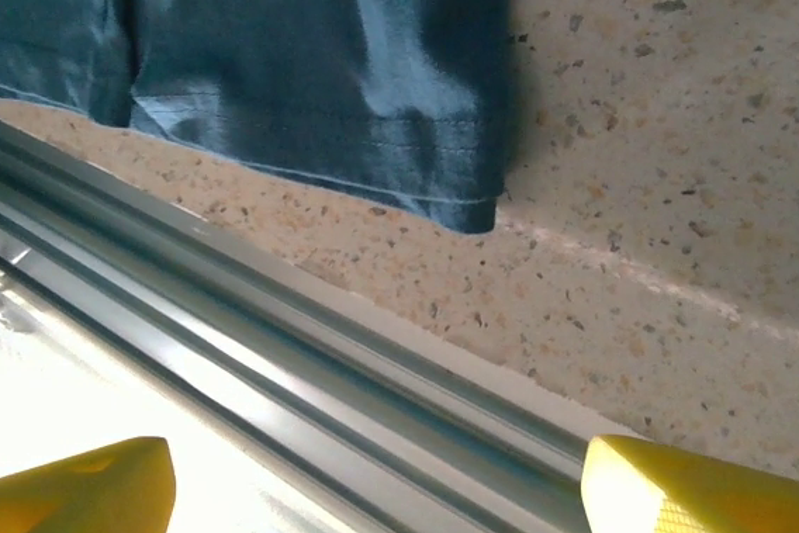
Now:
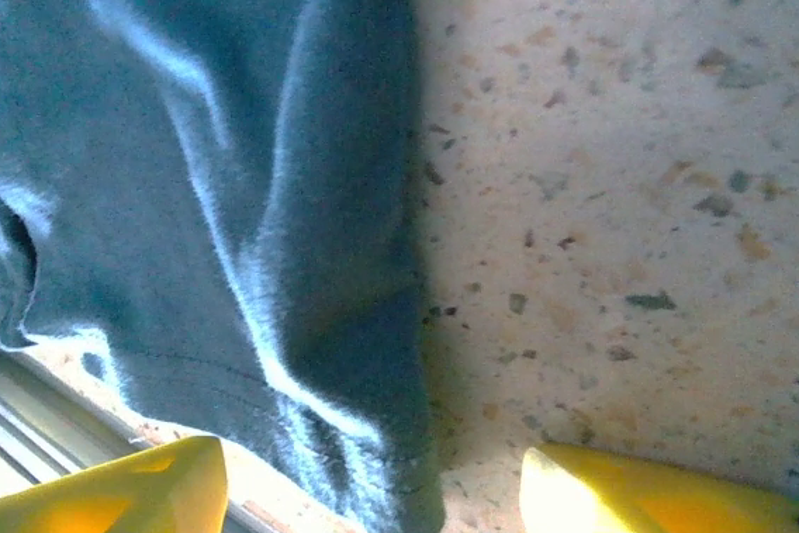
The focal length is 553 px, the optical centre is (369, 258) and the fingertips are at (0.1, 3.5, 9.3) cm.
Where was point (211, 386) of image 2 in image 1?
[309, 129]
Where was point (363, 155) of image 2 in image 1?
out of view
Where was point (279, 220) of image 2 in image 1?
out of view
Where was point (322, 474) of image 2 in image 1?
[412, 163]
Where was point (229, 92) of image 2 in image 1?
out of view
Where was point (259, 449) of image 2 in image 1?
[347, 173]
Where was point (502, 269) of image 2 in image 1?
out of view
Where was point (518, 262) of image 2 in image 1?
out of view
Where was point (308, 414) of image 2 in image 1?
[408, 114]
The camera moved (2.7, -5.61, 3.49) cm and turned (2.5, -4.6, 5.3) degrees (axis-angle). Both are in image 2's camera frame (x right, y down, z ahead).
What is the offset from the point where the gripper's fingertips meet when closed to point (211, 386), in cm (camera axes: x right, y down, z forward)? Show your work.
Match in image 1: (309, 129)
Lens distortion: small
Corrected for the turn = (309, 129) rotated by (-2.5, 4.6, -5.3) degrees = (344, 159)
Disparity in y = 159 - 386 = -227 px
Pixels from centre = 159 - 258 = -99 px
Depth = (focal length * move down - pixels from centre * move ahead) / disparity = (553 * (-5.61) - (-99) * 3.49) / (-227) = (-3102.33 - (-345.51)) / (-227) = -2756.82 / (-227) = 12.1 cm
Right of the camera = (x - centre x) * depth / focal length = (211 - 369) * 12.1 / 553 = -3.5 cm
Down from the camera = (y - centre y) * depth / focal length = (386 - 258) * 12.1 / 553 = 2.8 cm
From the fingertips = (right, down, depth) - fingertips = (-3.5, 2.8, 12.1) - (0.1, 3.5, 9.3) = (-3.6, -0.7, 2.8) cm
Between the fingers? no
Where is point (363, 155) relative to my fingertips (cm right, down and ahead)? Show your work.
Match in image 1: out of view, so can't triangulate
Depth by eye ~ 7.6 cm
Right of the camera = (x - centre x) * depth / focal length = (363 - 369) * 7.6 / 553 = -0.1 cm
Down from the camera = (y - centre y) * depth / focal length = (155 - 258) * 7.6 / 553 = -1.4 cm
From the fingertips = (right, down, depth) - fingertips = (-0.1, -1.4, 7.6) - (0.1, 3.5, 9.3) = (-0.2, -4.9, -1.7) cm
Between the fingers? no
